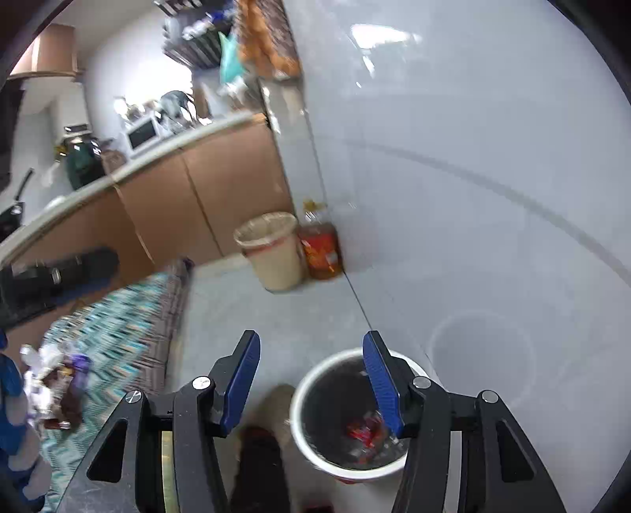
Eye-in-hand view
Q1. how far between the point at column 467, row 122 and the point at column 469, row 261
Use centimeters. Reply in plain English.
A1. The point at column 467, row 122 and the point at column 469, row 261 sit about 12.8 centimetres from each other.

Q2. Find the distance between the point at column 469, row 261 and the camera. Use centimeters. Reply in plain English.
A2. Measured from the camera, the point at column 469, row 261 is 19.7 centimetres away.

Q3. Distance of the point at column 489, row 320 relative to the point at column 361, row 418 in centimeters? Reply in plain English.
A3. The actual distance between the point at column 361, row 418 and the point at column 489, row 320 is close to 42.1 centimetres.

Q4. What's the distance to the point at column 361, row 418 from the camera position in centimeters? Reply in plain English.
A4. In camera coordinates, the point at column 361, row 418 has a depth of 48.4 centimetres.

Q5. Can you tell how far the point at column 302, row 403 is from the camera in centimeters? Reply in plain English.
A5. The point at column 302, row 403 is at a depth of 38.9 centimetres.

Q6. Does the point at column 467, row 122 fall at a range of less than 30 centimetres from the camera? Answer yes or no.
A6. Yes.

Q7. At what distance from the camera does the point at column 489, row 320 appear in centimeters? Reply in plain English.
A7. The point at column 489, row 320 has a depth from the camera of 18.3 centimetres.

